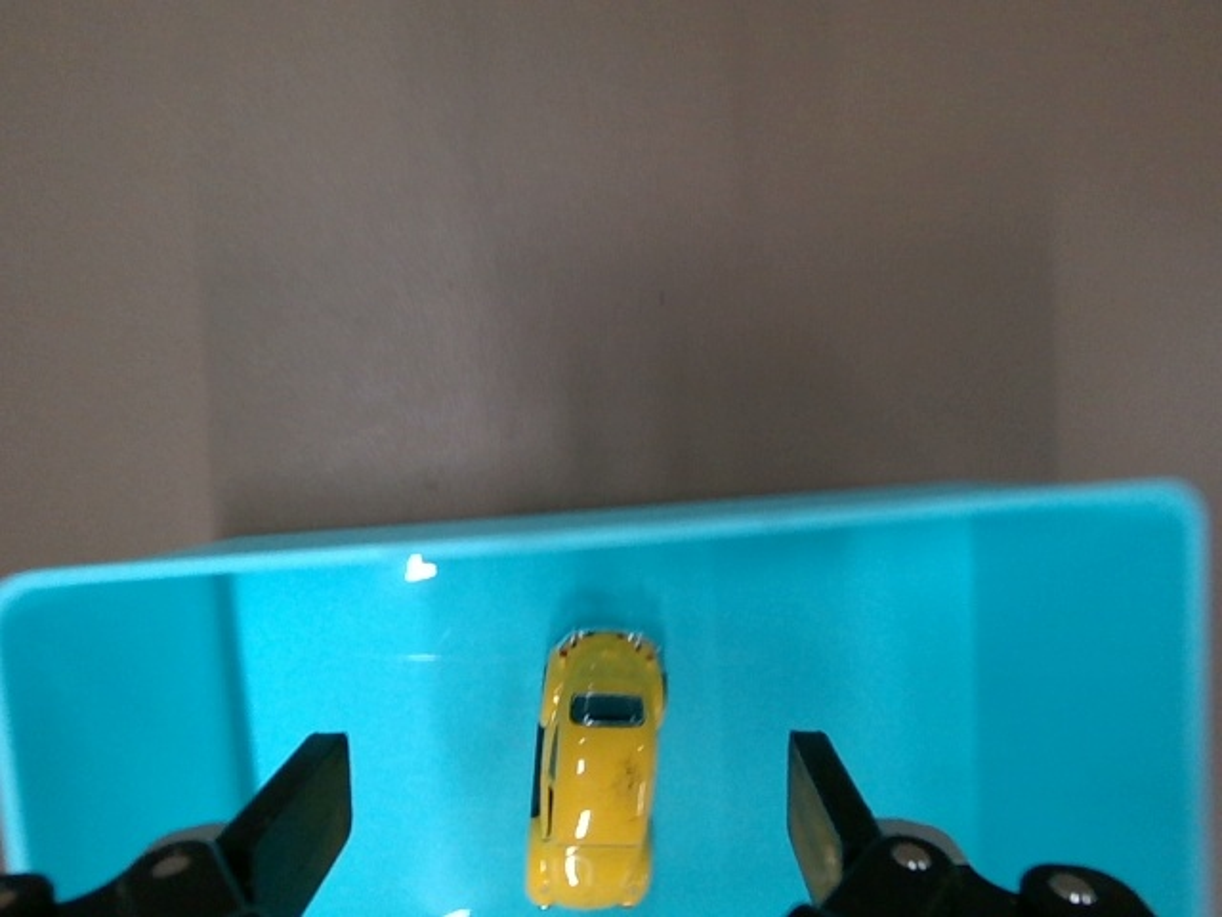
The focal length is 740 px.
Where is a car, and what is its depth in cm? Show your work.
Position in the image: (596, 768)
Edge pixels: (538, 765), (656, 775)
Size in pixels = sqrt((656 - 538)**2 + (775 - 765)**2) = 118 px
True size ~ 4.2 cm
Distance = focal length * true size / size in pixels = 740 * 4.2 / 118 = 26.3 cm
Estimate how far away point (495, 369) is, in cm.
27.8
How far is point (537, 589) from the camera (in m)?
0.28
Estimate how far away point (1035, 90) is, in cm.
29.2
